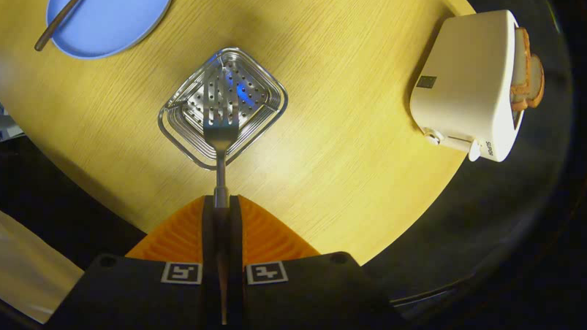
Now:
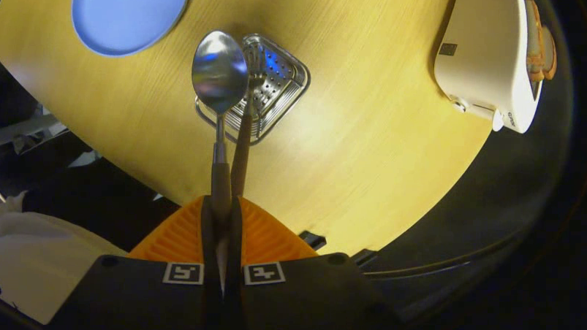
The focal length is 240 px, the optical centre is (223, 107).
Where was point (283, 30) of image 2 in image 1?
[260, 52]
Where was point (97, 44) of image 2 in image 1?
[67, 43]
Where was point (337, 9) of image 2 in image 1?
[319, 33]
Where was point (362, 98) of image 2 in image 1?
[334, 126]
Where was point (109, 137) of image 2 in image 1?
[64, 146]
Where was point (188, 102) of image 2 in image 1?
[153, 115]
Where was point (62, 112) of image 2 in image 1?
[20, 114]
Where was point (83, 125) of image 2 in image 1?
[39, 131]
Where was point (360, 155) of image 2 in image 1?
[328, 183]
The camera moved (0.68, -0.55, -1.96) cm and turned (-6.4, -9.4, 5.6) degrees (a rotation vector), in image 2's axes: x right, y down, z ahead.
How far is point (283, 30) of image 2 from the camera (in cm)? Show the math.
Match in image 1: (260, 52)
Lens distortion: too large to triangulate
Depth by eye ≈ 28.1 cm
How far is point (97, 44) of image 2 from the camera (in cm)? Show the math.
Match in image 1: (67, 43)
Lens distortion: too large to triangulate
Depth by eye ≈ 31.3 cm
